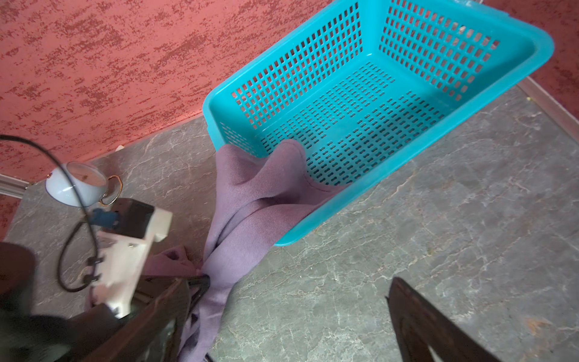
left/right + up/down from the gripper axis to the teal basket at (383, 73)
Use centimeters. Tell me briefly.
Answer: Move the gripper 18.0 centimeters right and 7.6 centimeters up.
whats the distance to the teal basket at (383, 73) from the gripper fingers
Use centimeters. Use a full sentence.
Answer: The gap between the jaw tips and the teal basket at (383, 73) is about 39.4 centimeters.
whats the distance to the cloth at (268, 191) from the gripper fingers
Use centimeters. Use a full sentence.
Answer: The gap between the jaw tips and the cloth at (268, 191) is about 14.2 centimeters.
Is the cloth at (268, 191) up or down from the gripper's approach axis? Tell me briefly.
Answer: Go down.
